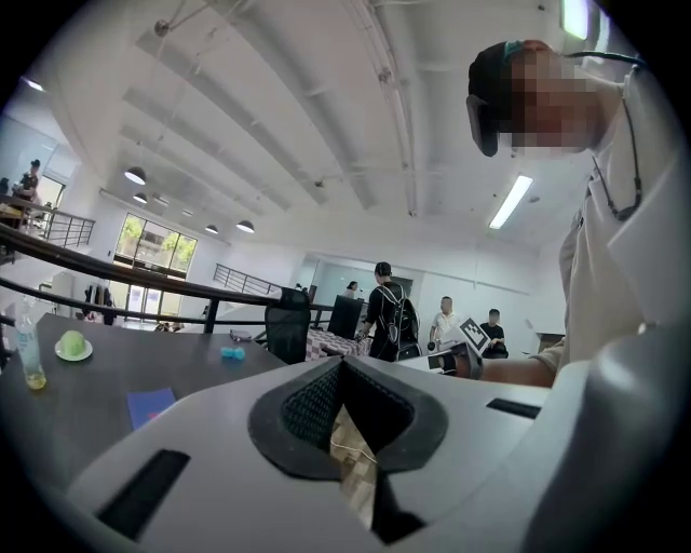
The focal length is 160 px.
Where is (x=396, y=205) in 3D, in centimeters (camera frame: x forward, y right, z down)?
(384.2, 134.5, -176.4)

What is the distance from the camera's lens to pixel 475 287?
285.6 cm

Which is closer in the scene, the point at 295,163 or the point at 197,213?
the point at 295,163

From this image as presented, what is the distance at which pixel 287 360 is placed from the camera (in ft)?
4.132

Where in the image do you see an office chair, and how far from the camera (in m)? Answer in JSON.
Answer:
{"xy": [286, 323], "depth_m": 1.329}

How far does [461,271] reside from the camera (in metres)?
3.007

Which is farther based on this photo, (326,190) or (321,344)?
(326,190)

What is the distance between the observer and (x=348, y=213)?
14.786 feet

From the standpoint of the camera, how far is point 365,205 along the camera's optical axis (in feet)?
13.483

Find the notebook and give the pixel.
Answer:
(150, 406)

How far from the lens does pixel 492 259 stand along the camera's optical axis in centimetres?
276.7

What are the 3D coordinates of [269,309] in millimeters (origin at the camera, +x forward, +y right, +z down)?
(1203, -586, 272)

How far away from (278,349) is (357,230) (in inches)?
143.58

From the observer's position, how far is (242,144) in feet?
8.975

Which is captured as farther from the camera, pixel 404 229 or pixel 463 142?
pixel 404 229

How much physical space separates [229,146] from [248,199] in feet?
7.276

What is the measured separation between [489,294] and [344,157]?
4.051m

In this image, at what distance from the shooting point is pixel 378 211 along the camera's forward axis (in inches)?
163.01

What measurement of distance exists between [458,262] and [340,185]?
128.24 inches
